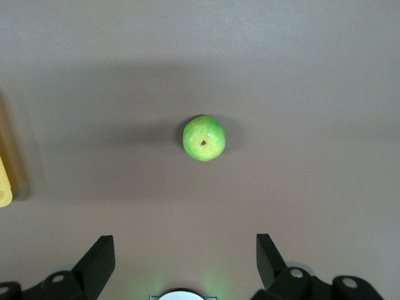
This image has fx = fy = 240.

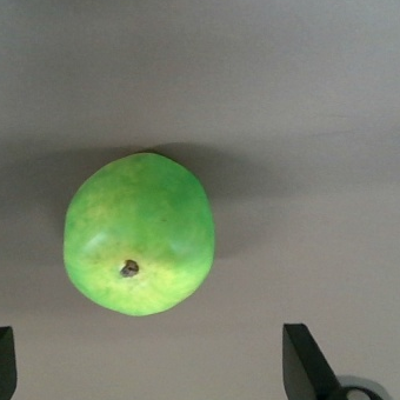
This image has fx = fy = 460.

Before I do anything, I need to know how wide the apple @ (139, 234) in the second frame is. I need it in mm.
75 millimeters
